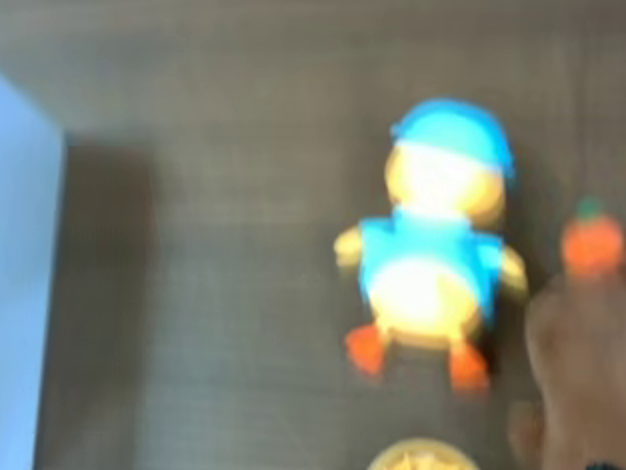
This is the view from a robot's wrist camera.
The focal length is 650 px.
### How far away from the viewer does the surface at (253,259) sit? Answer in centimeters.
32.3 cm

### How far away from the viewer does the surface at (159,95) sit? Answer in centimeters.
36.0 cm

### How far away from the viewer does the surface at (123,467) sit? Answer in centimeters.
29.9 cm

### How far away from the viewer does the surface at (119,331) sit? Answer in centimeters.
32.0 cm

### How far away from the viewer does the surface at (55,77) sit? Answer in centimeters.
37.3 cm

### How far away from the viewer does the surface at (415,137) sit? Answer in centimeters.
28.7 cm

